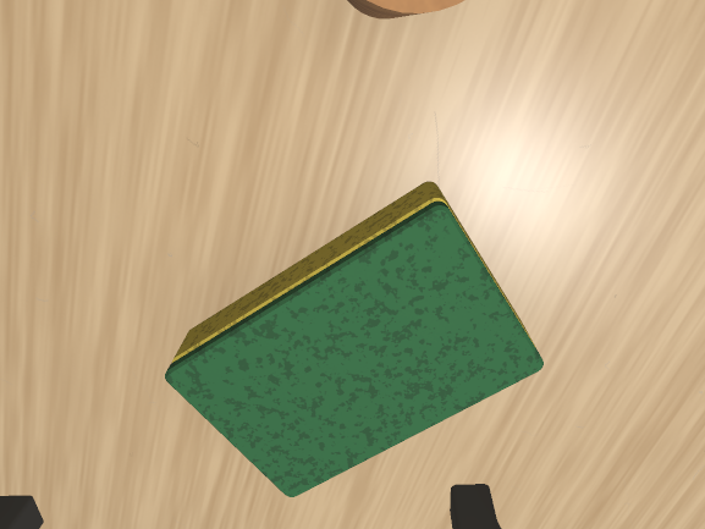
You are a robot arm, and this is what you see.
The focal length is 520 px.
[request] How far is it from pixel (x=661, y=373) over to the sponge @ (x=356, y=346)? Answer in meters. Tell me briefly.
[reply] I'd say 0.13 metres.
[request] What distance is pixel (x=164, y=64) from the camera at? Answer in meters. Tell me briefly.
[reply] I'd estimate 0.16 metres.
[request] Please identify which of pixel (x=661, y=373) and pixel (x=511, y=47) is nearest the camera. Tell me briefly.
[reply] Pixel (x=511, y=47), I think.
